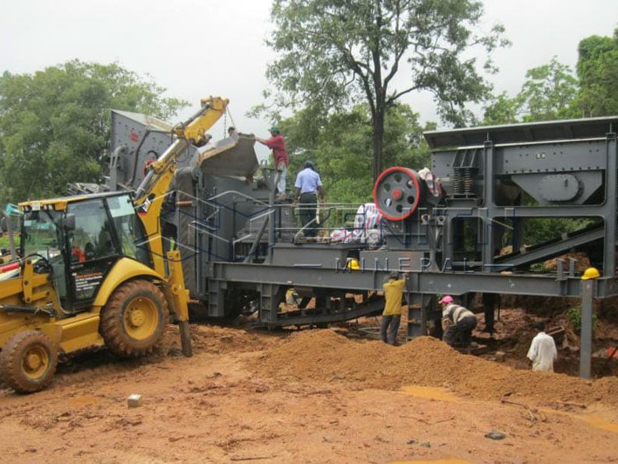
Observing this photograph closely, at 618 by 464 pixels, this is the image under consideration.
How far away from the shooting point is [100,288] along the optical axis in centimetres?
1005

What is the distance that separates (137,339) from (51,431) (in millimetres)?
3056

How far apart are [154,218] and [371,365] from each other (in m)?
4.52

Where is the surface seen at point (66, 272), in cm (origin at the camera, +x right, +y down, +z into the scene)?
(-349, 58, 973)

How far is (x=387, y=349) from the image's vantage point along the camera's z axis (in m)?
9.94

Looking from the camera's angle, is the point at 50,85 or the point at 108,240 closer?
the point at 108,240

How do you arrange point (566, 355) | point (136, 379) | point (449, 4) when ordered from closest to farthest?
1. point (136, 379)
2. point (566, 355)
3. point (449, 4)

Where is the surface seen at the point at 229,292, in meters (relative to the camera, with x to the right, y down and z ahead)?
(-1.75, 1.32, 14.69)

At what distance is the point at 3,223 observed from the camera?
10135 mm

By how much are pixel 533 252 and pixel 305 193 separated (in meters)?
5.01

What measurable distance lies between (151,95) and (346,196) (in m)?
21.8

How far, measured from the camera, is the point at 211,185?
569 inches

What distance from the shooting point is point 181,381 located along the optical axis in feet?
31.5

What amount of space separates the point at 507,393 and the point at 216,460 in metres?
3.99

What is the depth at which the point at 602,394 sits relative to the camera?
314 inches

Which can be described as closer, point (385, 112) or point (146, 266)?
point (146, 266)

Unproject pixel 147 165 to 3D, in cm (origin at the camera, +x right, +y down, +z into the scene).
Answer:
(-298, -123, 1248)

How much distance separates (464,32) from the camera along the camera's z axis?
22.1 metres

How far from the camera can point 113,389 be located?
9.21 m

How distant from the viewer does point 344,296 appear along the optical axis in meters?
13.8

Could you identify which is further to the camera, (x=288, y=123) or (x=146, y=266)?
(x=288, y=123)

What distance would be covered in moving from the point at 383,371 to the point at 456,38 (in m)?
15.8

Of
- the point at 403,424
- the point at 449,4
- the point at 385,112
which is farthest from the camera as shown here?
the point at 385,112
